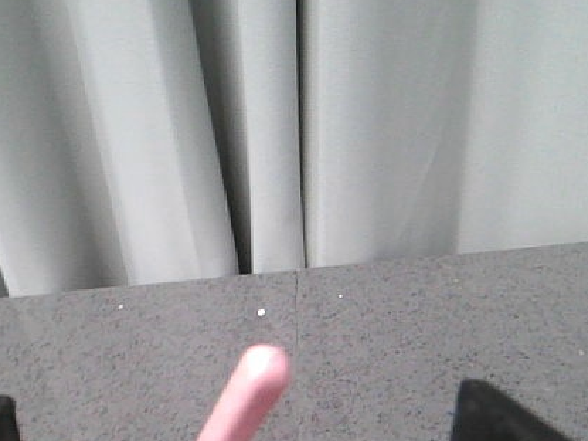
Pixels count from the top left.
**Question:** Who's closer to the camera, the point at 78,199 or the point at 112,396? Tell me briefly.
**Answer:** The point at 112,396, it seems.

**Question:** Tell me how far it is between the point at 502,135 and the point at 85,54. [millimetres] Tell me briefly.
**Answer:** Estimated: 297 millimeters.

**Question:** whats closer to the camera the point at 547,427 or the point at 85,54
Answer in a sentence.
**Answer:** The point at 547,427 is closest.

